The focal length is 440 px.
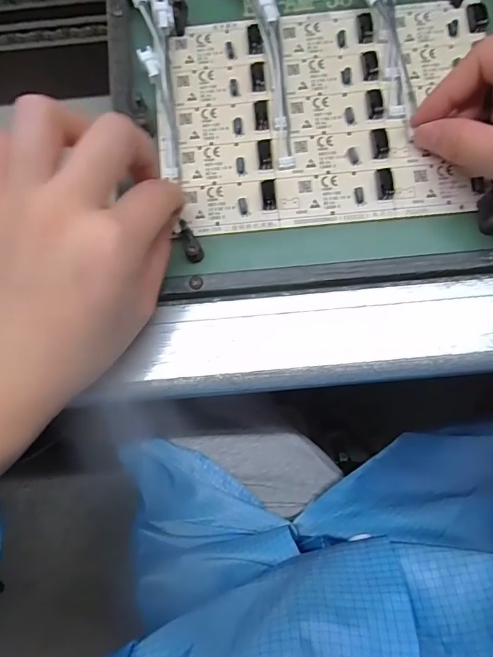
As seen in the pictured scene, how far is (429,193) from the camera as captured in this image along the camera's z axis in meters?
0.248

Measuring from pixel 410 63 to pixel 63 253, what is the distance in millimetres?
225

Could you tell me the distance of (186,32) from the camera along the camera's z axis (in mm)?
269

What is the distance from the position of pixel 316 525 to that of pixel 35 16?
0.444 metres

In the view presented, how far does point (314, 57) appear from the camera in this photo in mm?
262

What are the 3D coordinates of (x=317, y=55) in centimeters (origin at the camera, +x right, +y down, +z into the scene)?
(4.1, -16.0, 26.2)

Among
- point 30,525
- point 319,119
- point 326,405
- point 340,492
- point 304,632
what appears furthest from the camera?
point 30,525

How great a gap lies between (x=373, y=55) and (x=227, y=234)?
0.134 metres

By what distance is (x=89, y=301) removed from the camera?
17.6 centimetres

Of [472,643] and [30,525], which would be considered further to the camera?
[30,525]

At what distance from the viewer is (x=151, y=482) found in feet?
1.443

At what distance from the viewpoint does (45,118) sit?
0.171 metres

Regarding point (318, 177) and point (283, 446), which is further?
point (283, 446)

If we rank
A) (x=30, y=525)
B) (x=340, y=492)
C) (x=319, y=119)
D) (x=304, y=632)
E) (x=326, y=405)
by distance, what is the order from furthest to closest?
(x=30, y=525) > (x=326, y=405) > (x=340, y=492) > (x=319, y=119) > (x=304, y=632)

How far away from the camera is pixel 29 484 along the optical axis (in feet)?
3.146

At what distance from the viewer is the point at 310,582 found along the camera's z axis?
26.4cm

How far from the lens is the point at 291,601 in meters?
0.251

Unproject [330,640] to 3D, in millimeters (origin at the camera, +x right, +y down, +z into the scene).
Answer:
(44, 163, 229)

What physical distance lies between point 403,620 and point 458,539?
17.4cm

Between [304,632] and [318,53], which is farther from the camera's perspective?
[318,53]

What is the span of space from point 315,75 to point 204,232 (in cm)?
11.3

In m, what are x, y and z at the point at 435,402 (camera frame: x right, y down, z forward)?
(0.304, 0.119, 0.703)

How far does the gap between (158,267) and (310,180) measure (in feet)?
0.331
